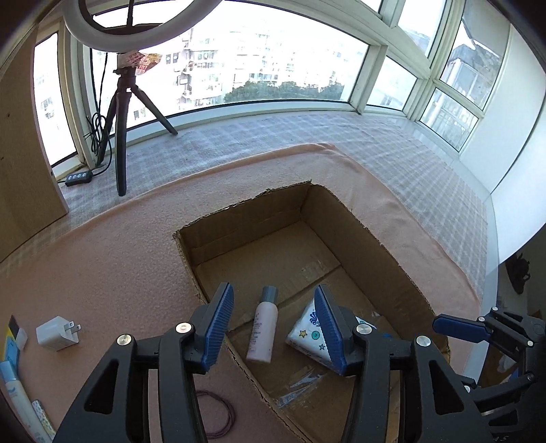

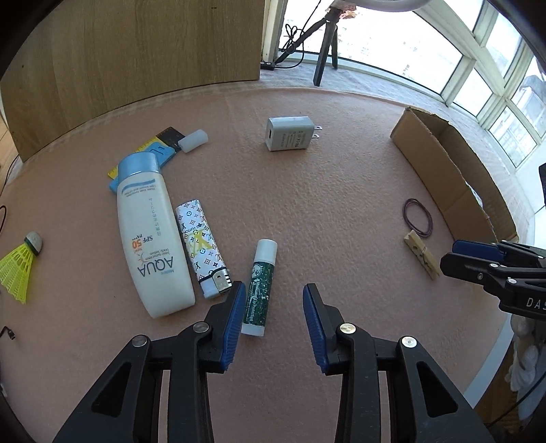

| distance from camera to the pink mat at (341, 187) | 8.3 inches |
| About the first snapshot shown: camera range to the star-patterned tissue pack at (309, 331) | 6.5 inches |
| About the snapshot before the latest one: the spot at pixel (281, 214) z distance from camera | 9.7 inches |
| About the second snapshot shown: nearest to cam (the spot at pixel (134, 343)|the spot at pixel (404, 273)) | the spot at pixel (134, 343) |
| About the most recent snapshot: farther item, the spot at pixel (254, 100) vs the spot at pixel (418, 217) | the spot at pixel (254, 100) |
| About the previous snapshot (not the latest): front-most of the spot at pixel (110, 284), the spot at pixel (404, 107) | the spot at pixel (110, 284) |
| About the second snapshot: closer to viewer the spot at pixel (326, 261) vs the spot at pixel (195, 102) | the spot at pixel (326, 261) |
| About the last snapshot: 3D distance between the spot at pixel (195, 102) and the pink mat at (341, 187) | 9.6 inches |
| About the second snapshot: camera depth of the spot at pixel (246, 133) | 9.0 inches |
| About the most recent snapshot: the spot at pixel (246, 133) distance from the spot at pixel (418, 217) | 9.1 inches |
